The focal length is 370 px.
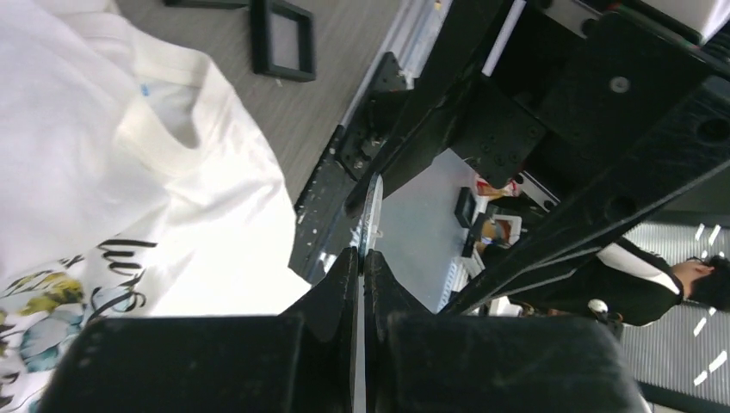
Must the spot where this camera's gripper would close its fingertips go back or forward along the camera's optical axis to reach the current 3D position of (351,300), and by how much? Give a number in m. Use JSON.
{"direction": "back", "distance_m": 0.059}

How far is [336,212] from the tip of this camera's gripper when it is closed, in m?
0.330

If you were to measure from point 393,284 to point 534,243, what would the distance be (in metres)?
0.068

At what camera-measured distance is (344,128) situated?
1.574 ft

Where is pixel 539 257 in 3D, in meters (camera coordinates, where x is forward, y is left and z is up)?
(0.138, -0.065, -0.019)

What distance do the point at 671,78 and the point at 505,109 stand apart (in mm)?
63

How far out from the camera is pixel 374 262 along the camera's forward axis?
0.118 m

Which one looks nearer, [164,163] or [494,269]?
[494,269]

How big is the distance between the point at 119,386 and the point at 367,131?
1.608 ft

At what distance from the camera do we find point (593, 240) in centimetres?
14.8

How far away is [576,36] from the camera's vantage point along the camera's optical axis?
5.75 inches

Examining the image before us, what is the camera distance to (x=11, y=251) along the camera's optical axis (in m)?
0.132

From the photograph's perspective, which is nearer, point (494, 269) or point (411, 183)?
point (494, 269)

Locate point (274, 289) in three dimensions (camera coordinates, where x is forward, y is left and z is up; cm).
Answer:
(38.4, 9.4, -8.5)

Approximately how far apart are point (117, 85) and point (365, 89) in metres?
0.348

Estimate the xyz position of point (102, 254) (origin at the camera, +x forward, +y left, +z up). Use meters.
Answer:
(0.243, 0.173, -0.031)

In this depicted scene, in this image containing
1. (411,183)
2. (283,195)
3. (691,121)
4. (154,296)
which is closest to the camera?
(691,121)

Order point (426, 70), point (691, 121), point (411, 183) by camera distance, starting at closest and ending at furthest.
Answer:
1. point (691, 121)
2. point (426, 70)
3. point (411, 183)

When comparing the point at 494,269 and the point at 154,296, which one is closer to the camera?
the point at 494,269

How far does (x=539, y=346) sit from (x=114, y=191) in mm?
227

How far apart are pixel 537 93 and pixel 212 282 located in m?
0.293

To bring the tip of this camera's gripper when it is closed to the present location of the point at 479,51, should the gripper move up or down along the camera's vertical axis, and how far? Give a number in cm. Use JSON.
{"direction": "up", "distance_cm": 8.1}

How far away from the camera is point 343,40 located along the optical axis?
46.9 centimetres

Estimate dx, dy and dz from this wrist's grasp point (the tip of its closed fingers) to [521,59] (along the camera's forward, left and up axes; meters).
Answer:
(0.016, -0.073, 0.084)

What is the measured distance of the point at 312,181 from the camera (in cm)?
44.0

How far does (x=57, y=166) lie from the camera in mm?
156

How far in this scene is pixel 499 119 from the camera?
177 millimetres
